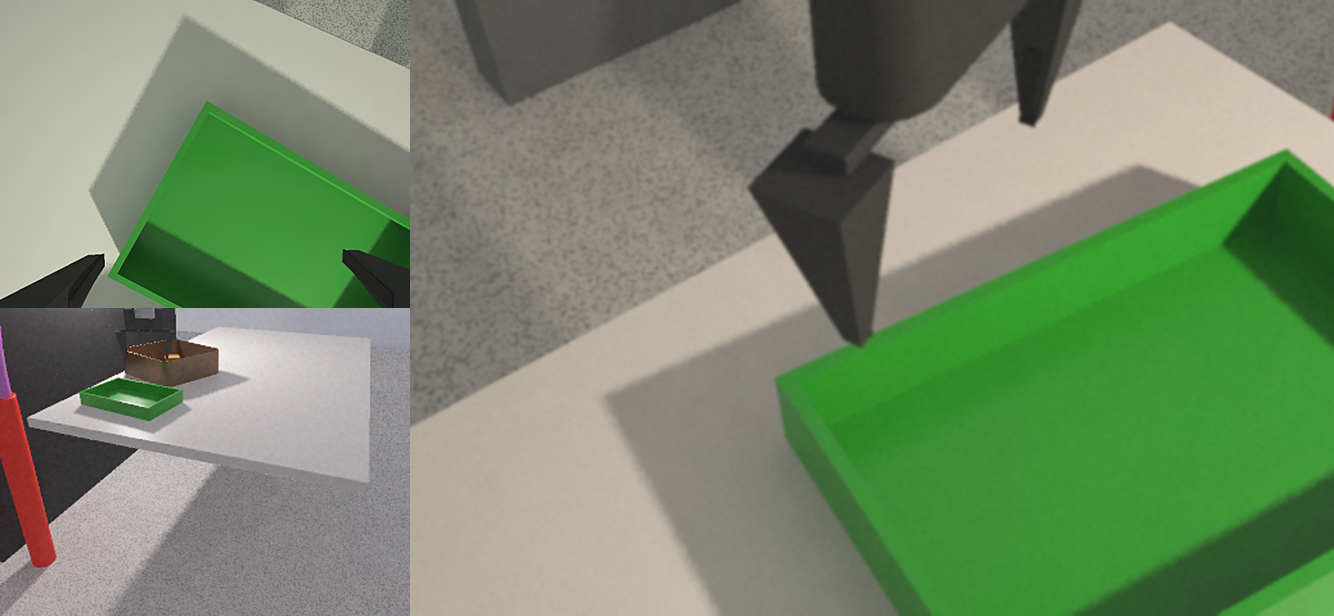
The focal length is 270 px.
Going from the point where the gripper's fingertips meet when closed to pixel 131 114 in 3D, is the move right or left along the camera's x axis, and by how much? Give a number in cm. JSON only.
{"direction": "left", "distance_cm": 8.1}

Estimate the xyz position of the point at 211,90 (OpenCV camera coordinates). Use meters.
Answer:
(0.006, -0.062, 0.261)

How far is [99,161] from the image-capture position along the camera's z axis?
0.267 meters

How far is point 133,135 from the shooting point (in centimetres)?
26.5

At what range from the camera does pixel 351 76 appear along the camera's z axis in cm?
26.1

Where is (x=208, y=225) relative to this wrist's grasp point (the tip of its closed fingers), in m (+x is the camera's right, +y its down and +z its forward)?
(-0.005, 0.027, 0.154)

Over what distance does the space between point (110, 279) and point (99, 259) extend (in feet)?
0.645

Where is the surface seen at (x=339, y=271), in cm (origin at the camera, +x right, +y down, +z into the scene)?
(14.0, 12.1, 27.9)

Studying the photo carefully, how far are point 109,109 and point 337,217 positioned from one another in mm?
252

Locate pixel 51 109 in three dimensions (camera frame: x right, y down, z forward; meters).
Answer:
(-0.149, -0.044, 0.261)

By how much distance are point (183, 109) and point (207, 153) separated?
0.161ft

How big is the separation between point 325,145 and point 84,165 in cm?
24.0

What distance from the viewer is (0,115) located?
0.261 metres

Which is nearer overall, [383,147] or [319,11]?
[383,147]

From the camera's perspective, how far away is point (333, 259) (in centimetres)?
27.8

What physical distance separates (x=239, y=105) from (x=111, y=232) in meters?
0.181

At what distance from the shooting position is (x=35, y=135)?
10.36 inches

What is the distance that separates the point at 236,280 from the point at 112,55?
0.256 meters

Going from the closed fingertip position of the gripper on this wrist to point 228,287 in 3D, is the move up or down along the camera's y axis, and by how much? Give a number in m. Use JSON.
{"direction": "down", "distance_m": 0.093}

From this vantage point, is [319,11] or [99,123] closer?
[99,123]

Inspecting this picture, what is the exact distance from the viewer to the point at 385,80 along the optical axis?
262 mm

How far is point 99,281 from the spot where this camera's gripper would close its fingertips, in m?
0.219

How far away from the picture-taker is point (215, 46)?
25.7 centimetres

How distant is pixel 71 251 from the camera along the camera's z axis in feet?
0.906
